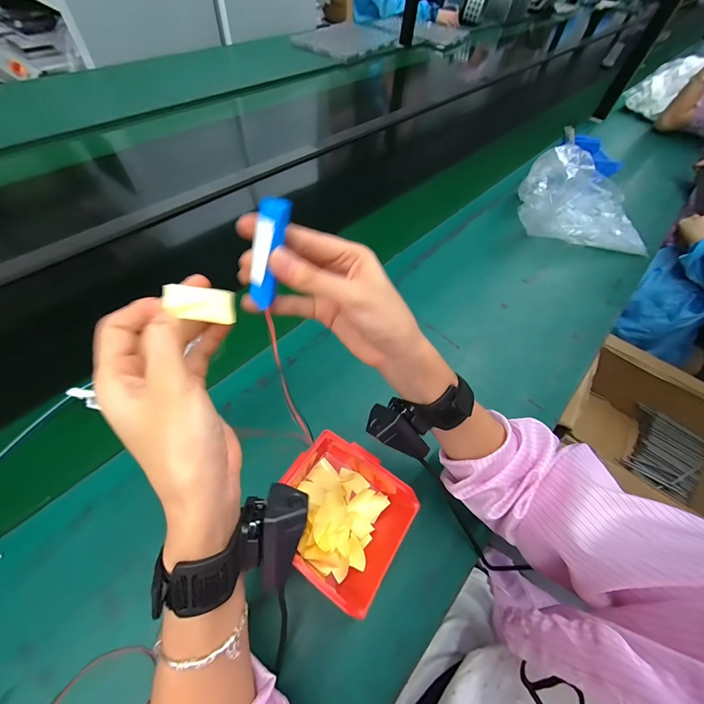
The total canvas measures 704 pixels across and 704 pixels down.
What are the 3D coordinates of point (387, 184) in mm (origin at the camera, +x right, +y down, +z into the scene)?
(214, -1019, 1905)

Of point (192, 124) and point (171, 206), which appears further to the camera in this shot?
point (192, 124)

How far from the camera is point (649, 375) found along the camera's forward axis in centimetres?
70.5

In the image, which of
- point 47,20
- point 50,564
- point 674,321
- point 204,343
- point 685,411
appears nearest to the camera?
point 204,343

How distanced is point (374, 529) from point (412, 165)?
1.944 metres

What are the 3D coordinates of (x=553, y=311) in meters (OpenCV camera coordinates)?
(0.360, -0.072, 0.557)

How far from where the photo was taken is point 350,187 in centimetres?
206.7

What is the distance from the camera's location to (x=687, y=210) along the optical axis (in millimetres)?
786

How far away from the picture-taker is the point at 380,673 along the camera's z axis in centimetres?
29.7

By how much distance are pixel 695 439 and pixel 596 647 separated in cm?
82.8

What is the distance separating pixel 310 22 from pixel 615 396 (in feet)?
5.951

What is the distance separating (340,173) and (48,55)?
1.368 meters

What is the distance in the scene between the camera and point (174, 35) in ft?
3.786

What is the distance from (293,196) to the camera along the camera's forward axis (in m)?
2.198

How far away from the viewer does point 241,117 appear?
1.449 metres

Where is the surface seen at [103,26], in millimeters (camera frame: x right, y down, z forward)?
(-811, -1064, 1020)

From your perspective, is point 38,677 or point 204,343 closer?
point 204,343

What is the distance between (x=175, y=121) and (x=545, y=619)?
1.906 metres

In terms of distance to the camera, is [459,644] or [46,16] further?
[46,16]

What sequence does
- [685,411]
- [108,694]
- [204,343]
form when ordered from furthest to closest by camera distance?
[685,411] > [108,694] > [204,343]

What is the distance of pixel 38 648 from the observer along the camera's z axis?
0.970 feet

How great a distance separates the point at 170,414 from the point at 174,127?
1744 mm

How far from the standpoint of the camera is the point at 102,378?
0.178 meters
